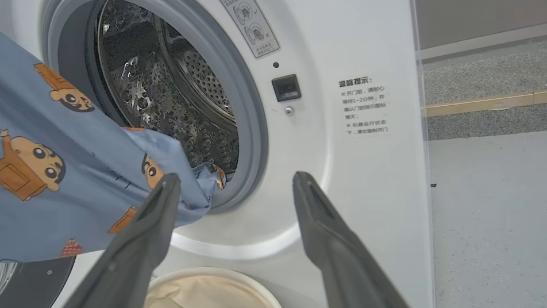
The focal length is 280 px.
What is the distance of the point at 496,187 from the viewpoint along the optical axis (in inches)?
27.46

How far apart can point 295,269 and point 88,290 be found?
1.170ft

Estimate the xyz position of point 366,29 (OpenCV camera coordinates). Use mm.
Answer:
(61, -83, 190)

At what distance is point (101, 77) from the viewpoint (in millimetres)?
432

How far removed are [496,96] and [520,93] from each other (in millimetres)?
49

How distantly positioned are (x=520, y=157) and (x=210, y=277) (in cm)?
78.8

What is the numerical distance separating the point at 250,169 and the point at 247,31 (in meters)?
0.157

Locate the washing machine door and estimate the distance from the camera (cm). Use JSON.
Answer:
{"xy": [25, 296], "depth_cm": 40.5}

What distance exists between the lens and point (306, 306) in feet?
1.425

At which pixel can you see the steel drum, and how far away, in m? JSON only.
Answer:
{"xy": [169, 89], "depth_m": 0.656}

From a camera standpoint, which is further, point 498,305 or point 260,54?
point 498,305

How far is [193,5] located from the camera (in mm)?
234

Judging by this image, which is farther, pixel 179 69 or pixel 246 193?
pixel 179 69

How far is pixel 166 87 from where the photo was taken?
649 mm

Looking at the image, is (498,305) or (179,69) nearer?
(498,305)

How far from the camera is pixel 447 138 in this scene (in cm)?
87.0

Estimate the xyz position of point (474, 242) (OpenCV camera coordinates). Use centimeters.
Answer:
(39.5, 17.5, 60.8)

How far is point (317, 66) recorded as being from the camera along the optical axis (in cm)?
21.6

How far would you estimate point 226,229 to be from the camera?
0.434 metres
